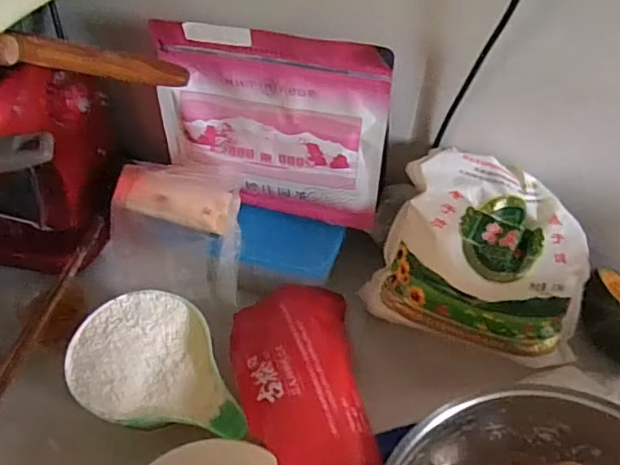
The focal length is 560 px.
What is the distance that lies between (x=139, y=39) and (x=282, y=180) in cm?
20.7

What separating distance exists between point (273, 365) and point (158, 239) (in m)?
0.184

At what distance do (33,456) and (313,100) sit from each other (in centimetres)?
43.5

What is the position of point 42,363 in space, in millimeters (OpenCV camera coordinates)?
(-264, 129, 553)

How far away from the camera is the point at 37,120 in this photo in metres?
0.539

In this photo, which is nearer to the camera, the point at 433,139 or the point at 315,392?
the point at 315,392

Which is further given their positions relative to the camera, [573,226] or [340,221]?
[340,221]

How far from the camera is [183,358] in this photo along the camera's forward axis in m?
0.539

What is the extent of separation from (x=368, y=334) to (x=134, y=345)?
28.1cm

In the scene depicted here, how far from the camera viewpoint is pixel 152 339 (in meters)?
0.545

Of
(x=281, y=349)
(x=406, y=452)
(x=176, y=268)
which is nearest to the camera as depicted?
(x=406, y=452)

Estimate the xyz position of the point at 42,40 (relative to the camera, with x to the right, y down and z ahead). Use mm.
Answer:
(-235, -168, 490)

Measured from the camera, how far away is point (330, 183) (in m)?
0.598

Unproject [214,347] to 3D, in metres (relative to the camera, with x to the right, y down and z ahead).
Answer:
(-0.095, 0.114, 0.556)

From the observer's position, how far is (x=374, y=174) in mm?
583

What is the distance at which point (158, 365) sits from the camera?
531 mm

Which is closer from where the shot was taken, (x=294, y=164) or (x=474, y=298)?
(x=474, y=298)

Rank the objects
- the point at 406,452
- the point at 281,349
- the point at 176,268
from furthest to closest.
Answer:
the point at 176,268 → the point at 281,349 → the point at 406,452

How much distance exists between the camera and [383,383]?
683 mm

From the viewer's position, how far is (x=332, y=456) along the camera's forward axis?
444 mm

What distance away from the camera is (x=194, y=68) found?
57.0 centimetres

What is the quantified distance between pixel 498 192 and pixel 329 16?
0.774 ft

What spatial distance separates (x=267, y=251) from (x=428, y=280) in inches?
6.78
